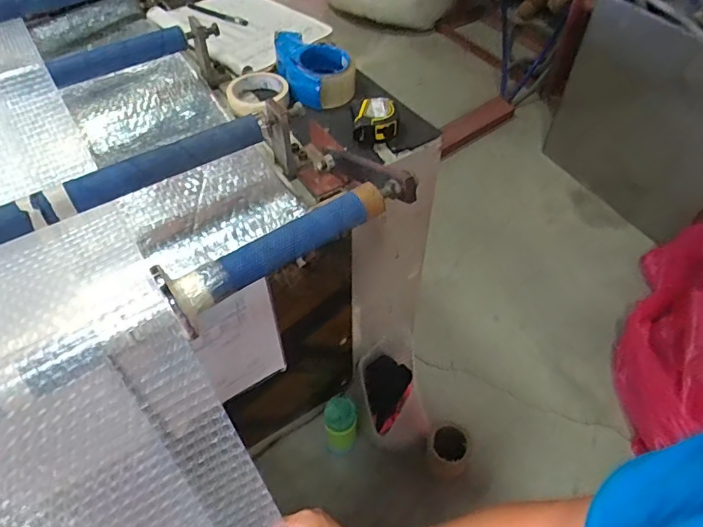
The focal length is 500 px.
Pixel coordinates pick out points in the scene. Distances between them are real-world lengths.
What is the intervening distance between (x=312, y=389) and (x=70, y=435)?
26.78 inches

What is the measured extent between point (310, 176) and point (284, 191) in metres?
0.042

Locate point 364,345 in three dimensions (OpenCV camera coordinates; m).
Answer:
(0.028, 0.181, 1.096)

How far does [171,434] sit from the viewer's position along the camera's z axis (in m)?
0.453

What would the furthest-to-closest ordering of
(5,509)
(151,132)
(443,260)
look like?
(443,260) → (151,132) → (5,509)

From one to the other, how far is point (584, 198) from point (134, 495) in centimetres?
167.4

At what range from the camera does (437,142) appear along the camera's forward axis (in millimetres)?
706

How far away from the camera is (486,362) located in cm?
136.9

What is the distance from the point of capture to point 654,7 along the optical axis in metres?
1.217

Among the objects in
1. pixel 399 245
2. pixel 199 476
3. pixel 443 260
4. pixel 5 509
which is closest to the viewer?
pixel 5 509

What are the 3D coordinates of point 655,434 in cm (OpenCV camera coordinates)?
(72.5, 40.8, 118.6)

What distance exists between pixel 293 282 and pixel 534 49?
5.669 ft

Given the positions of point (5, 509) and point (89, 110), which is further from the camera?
point (89, 110)

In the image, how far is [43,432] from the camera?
40.7 centimetres

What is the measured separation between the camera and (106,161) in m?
0.689

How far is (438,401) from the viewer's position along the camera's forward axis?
4.393ft

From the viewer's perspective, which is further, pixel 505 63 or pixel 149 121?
pixel 505 63

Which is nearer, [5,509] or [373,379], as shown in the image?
[5,509]

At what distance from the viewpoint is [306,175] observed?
0.665 metres

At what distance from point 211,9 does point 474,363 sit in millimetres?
1069

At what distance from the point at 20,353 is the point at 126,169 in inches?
8.92

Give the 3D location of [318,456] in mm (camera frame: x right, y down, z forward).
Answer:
(-85, 497, 1280)

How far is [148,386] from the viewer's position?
439mm
